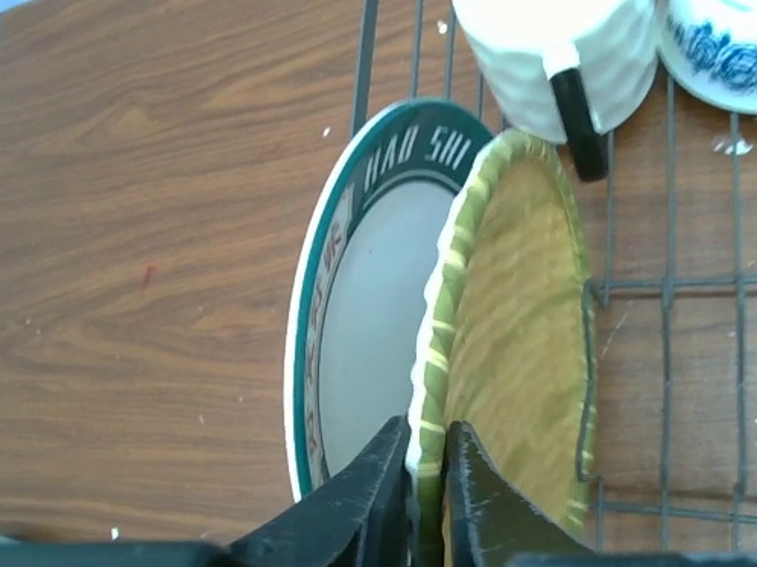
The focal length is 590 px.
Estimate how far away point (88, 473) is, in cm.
44.0
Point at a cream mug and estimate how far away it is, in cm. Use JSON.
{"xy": [563, 38], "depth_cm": 24.2}
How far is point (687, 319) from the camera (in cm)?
30.5
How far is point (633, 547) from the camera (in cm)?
29.6
